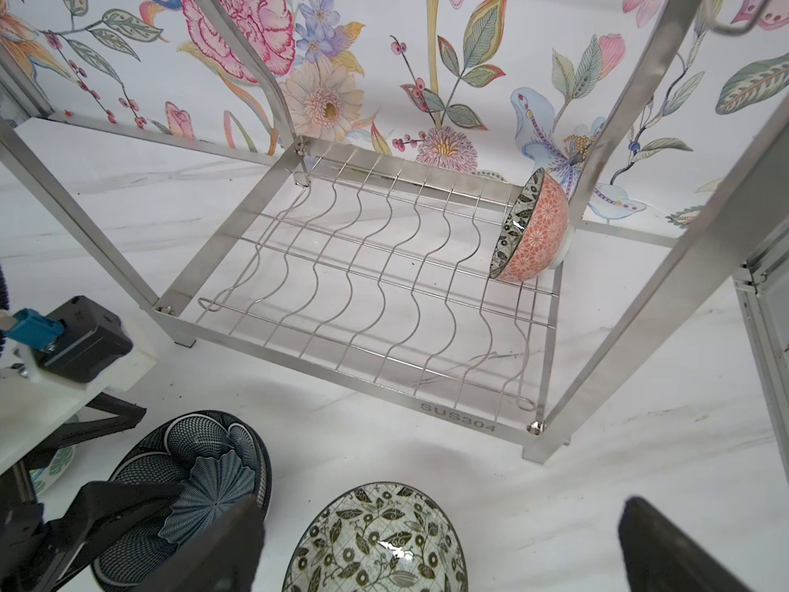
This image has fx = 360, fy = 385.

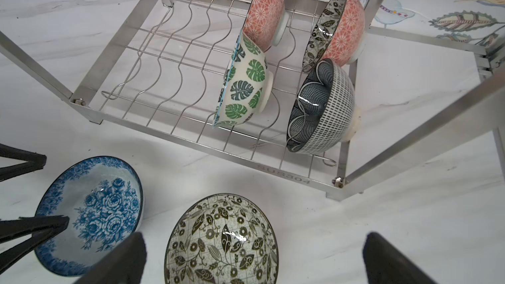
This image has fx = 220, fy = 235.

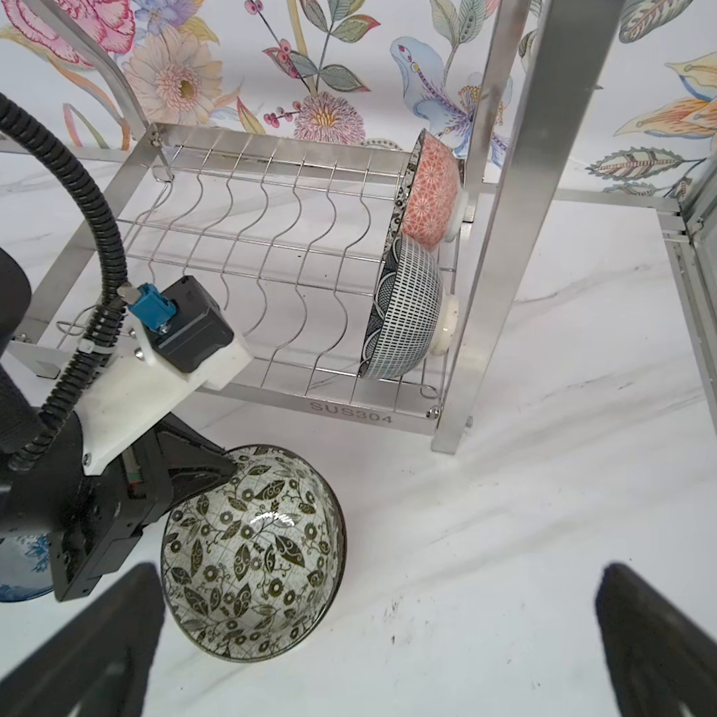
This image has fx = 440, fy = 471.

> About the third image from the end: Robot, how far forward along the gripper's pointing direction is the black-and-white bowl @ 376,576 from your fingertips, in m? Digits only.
0.096
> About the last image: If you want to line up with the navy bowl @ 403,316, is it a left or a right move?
right
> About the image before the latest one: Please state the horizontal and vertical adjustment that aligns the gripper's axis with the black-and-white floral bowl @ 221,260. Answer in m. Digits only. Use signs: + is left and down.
(0.035, 0.178)
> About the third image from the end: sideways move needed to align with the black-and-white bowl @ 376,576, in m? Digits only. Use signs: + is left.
0.043
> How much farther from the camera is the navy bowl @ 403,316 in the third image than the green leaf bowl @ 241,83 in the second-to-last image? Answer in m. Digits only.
0.070
